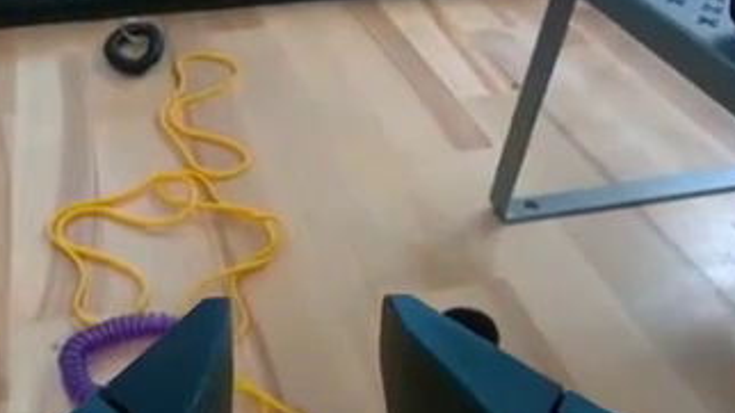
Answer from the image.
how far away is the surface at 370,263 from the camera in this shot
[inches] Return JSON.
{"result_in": 14}
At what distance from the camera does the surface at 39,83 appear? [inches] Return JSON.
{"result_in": 17}
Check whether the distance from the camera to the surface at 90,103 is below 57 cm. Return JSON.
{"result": true}
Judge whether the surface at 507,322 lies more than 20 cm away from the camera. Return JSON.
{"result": true}
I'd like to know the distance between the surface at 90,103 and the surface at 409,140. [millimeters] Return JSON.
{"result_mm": 190}
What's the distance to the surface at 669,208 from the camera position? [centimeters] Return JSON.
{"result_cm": 41}
